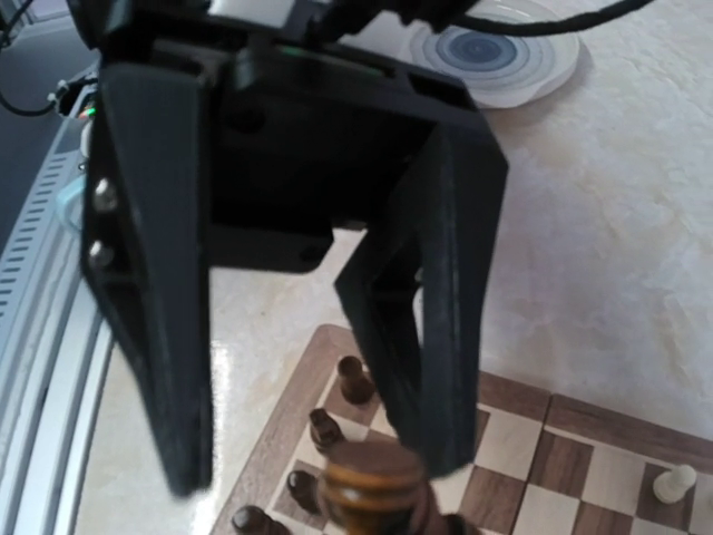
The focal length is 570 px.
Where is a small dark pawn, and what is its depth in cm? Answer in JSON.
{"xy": [325, 431], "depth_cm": 27.1}
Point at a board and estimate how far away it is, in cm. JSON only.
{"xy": [563, 465], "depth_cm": 27.9}
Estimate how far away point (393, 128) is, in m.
0.133
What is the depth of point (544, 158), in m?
0.443
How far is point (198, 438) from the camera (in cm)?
9.0
